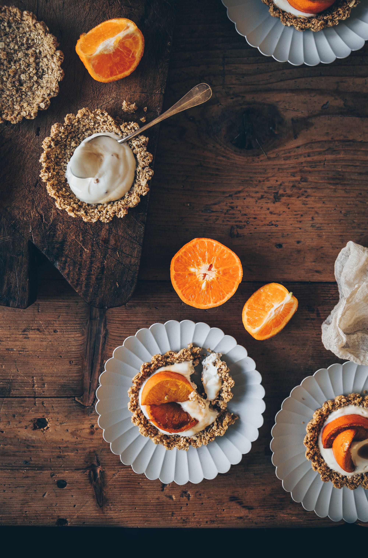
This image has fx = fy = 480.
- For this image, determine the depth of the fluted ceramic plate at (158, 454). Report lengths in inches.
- Close to 16.9 in.
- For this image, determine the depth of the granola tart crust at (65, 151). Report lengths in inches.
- Close to 16.3 in.
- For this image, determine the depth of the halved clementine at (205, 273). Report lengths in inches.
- Close to 16.8 in.
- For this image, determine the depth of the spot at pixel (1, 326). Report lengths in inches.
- Close to 18.0 in.
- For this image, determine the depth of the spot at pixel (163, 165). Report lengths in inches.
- Close to 17.8 in.
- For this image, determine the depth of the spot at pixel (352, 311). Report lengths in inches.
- Close to 17.2 in.
